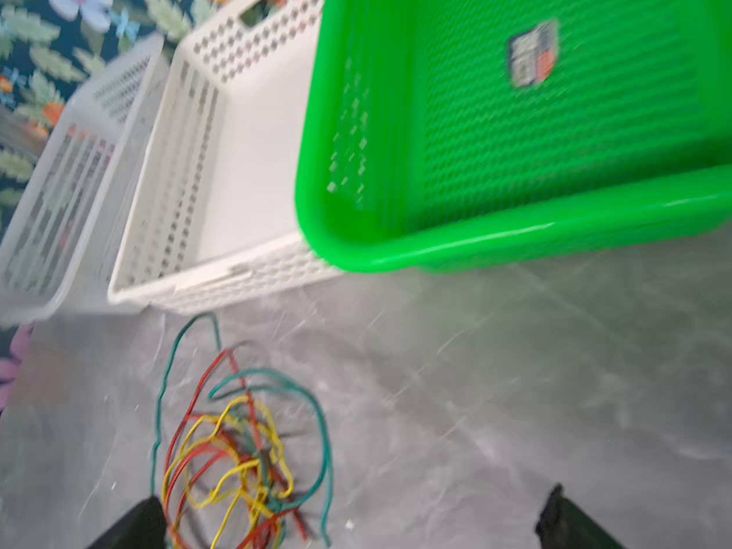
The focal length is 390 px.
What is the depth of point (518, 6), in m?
0.340
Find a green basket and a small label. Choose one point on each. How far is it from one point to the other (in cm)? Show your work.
Green basket: pixel (707, 106), depth ≈ 23.2 cm
Small label: pixel (532, 48), depth ≈ 31.7 cm
Difference across the image ≈ 10.4 cm
Depth difference = 31.7 − 23.2 = 8.5 cm
Distance = √(difference across the image² + depth difference²) = √(10.4² + 8.5²) = 13.4 cm
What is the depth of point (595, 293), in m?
0.235
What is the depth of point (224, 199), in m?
0.495
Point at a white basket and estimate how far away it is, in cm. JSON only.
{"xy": [50, 268], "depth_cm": 59.2}
